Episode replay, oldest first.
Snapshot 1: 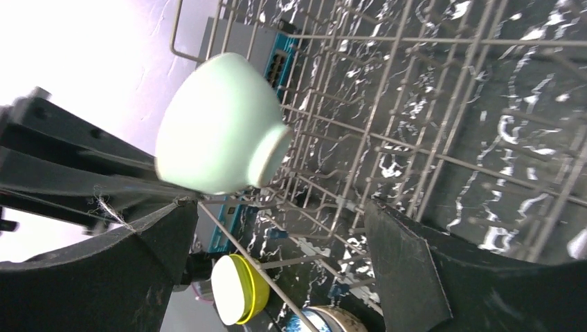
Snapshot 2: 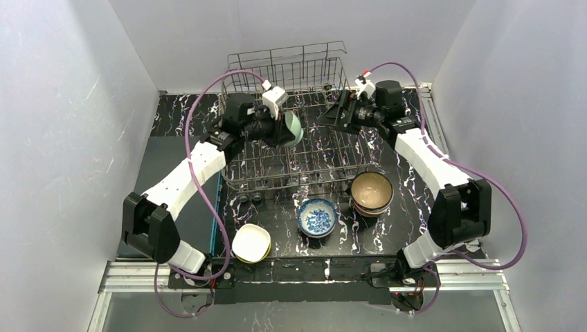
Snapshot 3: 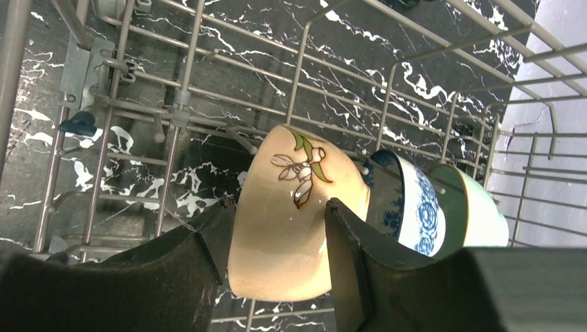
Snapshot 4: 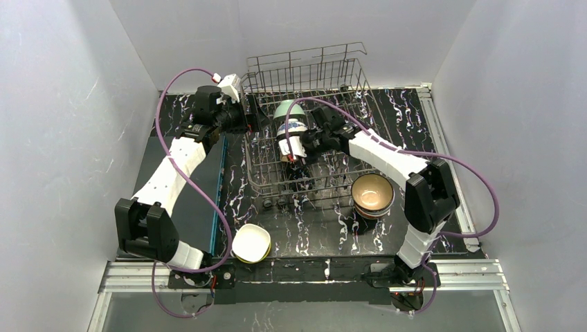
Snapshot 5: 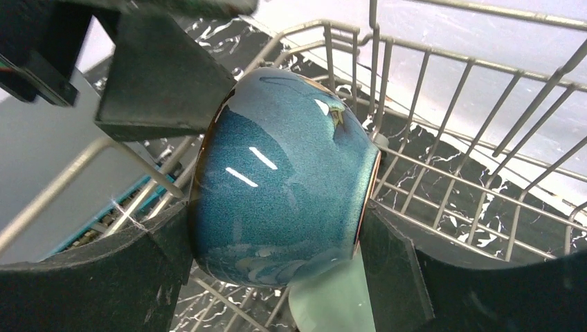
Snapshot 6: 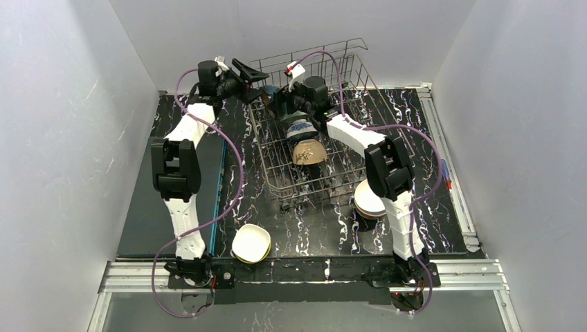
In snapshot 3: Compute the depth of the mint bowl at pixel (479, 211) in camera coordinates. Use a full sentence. The image puts the mint bowl at pixel (479, 211) at a depth of 25 cm.
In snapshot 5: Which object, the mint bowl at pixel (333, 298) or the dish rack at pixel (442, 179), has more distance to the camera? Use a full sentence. When the mint bowl at pixel (333, 298) and the dish rack at pixel (442, 179) are compared by camera distance, the farther is the dish rack.
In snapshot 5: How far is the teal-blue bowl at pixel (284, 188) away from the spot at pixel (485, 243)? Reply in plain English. Straight-line distance, the teal-blue bowl at pixel (284, 188) to the spot at pixel (485, 243): 27 cm.
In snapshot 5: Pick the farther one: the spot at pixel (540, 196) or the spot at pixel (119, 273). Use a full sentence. Of the spot at pixel (540, 196) and the spot at pixel (119, 273), the one farther from the camera is the spot at pixel (540, 196).
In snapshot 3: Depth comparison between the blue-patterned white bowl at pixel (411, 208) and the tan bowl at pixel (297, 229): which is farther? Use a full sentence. In terms of distance to the camera, between the blue-patterned white bowl at pixel (411, 208) and the tan bowl at pixel (297, 229) the larger belongs to the blue-patterned white bowl.
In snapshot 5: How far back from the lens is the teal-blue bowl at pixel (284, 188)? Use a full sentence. The teal-blue bowl at pixel (284, 188) appears at a camera distance of 12 cm.
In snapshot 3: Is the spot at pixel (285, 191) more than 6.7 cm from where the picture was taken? yes
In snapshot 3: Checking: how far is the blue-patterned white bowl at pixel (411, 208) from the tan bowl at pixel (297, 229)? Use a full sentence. The distance of the blue-patterned white bowl at pixel (411, 208) from the tan bowl at pixel (297, 229) is about 9 cm.
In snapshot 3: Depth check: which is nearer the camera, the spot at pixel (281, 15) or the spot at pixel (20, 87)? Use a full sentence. When the spot at pixel (281, 15) and the spot at pixel (20, 87) are compared by distance to the camera, the closer is the spot at pixel (20, 87).
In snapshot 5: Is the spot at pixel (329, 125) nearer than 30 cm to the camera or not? yes
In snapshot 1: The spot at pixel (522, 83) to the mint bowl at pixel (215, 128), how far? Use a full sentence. Measured in 3D, the distance from the spot at pixel (522, 83) to the mint bowl at pixel (215, 128) is 28 cm.
